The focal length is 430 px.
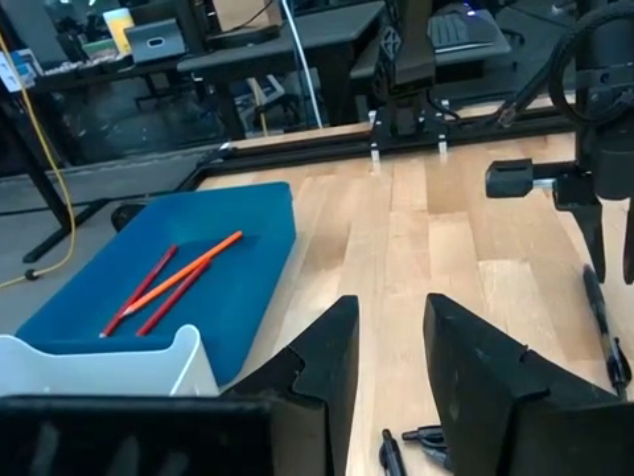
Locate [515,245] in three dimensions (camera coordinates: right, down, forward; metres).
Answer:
(0.205, 0.007, 0.423)

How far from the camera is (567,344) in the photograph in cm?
30.9

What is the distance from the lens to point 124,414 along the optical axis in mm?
36

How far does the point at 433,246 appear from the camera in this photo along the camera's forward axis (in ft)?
1.489

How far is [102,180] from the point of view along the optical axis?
11.436 feet

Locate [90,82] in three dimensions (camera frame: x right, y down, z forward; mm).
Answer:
(-989, -682, 1958)

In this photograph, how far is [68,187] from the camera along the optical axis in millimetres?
3529

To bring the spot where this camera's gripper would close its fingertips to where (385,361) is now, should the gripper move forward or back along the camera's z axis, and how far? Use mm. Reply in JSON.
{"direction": "forward", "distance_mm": 230}

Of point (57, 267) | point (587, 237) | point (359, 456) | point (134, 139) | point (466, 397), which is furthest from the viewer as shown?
point (134, 139)

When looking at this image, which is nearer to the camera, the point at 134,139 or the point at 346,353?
the point at 346,353

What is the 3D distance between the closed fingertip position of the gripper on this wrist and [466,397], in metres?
0.035

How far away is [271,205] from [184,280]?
0.134m

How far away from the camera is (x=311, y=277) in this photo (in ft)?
1.501

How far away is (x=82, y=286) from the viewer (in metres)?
0.437

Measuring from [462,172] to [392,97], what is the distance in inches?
6.36

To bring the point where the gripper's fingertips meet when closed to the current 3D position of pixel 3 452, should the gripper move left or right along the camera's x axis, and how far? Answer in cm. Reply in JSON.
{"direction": "left", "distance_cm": 4.5}

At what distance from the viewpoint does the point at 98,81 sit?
6.394 feet

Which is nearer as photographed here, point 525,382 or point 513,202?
point 525,382

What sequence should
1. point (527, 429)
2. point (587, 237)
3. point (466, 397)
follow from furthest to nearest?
point (587, 237) → point (466, 397) → point (527, 429)

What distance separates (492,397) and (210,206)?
517mm

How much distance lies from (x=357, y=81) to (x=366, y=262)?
2.154 feet

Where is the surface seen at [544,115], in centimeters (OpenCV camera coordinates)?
(36.1, -19.4, 64.8)

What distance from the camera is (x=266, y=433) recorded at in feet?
0.115

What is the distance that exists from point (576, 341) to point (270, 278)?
27.8 cm

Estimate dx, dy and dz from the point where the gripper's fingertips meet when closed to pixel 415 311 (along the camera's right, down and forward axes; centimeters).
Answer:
(7.0, 4.6, 27.0)

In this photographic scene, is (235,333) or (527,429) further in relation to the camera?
(235,333)

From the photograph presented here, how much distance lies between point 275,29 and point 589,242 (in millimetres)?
1017
